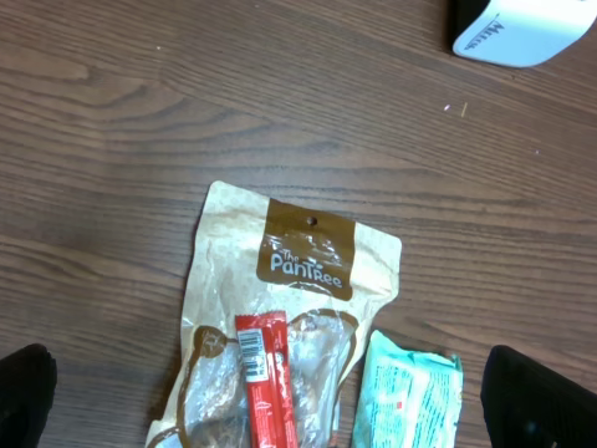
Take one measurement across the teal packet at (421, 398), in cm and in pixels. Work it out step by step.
Actual size ≈ 7.3 cm
Edges: (361, 388), (461, 405)
Size in pixels = √((461 - 361)² + (405 - 388)²) = 101 px
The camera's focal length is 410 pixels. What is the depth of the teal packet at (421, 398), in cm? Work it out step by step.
Depth = focal length · actual size / size in pixels = 410 · 7.3 / 101 = 29.6 cm
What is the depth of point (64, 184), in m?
0.27
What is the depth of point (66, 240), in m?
0.26
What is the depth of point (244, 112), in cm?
29.4
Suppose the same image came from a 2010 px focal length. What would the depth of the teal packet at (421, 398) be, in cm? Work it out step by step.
Depth = focal length · actual size / size in pixels = 2010 · 7.3 / 101 = 145.3 cm
